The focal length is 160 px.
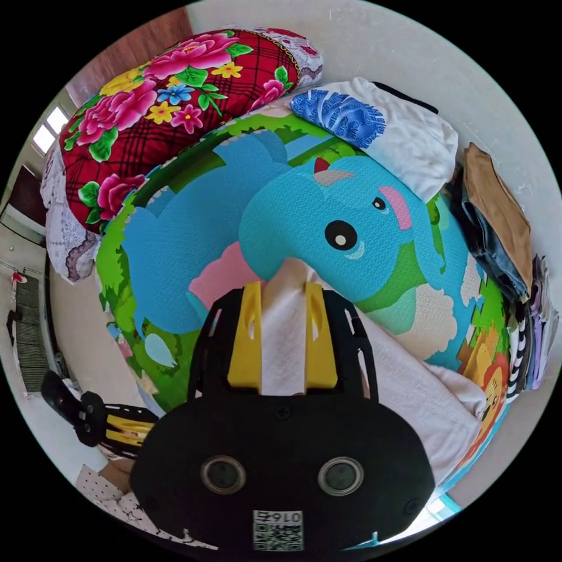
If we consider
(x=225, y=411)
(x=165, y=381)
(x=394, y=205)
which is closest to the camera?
(x=225, y=411)

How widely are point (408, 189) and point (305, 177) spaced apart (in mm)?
195

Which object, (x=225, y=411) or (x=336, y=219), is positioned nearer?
(x=225, y=411)

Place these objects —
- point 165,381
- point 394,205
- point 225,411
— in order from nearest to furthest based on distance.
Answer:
point 225,411
point 165,381
point 394,205

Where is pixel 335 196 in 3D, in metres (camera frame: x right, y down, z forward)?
(0.076, -0.130, 0.215)

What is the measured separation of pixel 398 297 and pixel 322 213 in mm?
153

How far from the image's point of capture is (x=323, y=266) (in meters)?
0.20

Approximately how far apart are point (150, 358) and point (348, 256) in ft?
1.02

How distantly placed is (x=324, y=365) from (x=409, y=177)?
32.5 centimetres

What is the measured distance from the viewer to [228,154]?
234 millimetres

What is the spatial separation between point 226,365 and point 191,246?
7.59 inches

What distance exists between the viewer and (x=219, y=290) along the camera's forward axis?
192 mm

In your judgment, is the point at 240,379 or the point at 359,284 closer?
the point at 240,379

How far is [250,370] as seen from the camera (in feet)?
0.21

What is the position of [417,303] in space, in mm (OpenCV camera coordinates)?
(189, 25, 185)

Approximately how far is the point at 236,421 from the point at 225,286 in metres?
0.17

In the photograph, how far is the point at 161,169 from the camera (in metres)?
0.23

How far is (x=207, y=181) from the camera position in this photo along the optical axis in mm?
222

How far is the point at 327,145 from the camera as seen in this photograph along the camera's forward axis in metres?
0.24

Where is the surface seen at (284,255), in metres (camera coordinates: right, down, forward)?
(0.001, -0.037, 0.199)

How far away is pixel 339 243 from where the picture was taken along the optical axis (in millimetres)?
201

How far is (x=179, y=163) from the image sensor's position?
23.1cm
